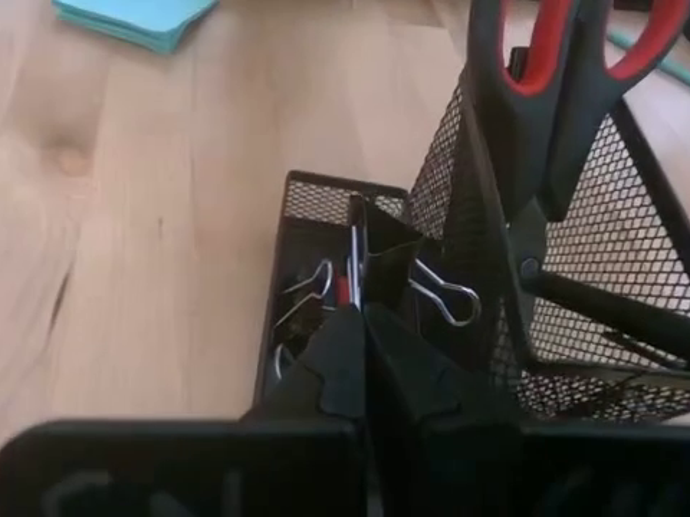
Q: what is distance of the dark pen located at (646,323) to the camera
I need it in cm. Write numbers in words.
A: Twelve centimetres
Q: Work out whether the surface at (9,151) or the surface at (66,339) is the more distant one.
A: The surface at (9,151)
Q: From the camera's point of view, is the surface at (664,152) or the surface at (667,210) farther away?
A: The surface at (664,152)
